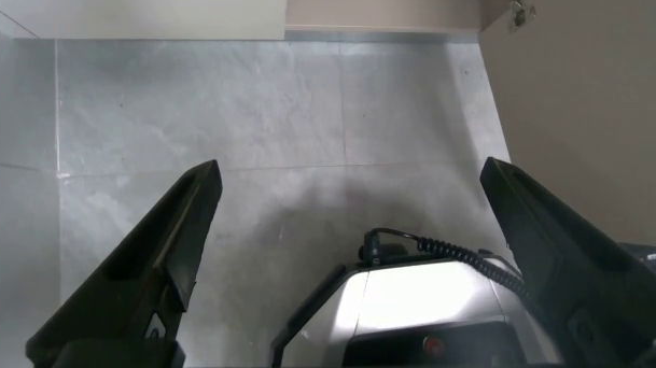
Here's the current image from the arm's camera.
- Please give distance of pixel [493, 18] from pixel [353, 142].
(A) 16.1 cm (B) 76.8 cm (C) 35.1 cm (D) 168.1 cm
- (C) 35.1 cm
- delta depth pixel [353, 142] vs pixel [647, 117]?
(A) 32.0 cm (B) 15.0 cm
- (A) 32.0 cm
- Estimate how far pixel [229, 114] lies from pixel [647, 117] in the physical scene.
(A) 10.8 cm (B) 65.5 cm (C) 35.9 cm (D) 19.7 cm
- (B) 65.5 cm
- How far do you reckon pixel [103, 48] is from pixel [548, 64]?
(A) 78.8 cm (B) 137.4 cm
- (A) 78.8 cm
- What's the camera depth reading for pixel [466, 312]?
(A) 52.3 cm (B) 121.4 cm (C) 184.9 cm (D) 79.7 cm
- (A) 52.3 cm
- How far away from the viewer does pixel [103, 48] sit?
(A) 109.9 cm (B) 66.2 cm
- (B) 66.2 cm
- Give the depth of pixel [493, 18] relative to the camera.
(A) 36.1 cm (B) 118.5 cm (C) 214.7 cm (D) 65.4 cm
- (D) 65.4 cm
